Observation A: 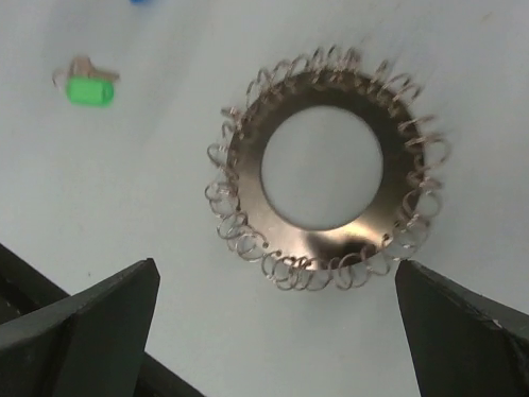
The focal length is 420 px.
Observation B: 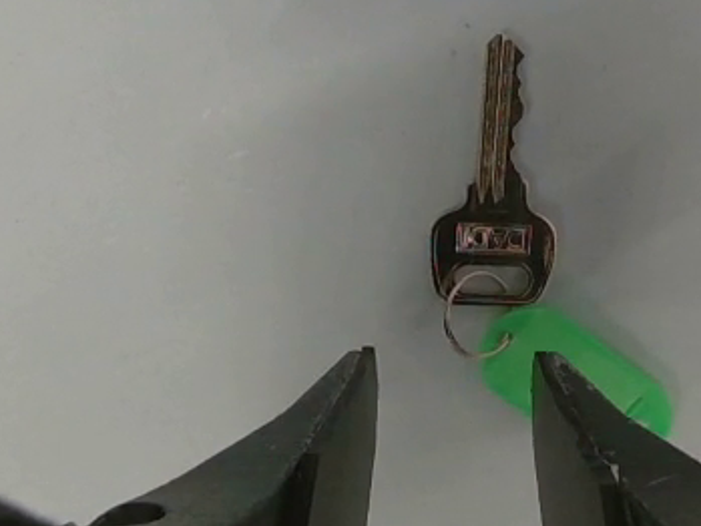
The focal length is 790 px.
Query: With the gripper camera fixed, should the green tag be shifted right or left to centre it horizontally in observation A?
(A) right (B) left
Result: (A) right
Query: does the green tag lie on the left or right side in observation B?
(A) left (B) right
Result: (B) right
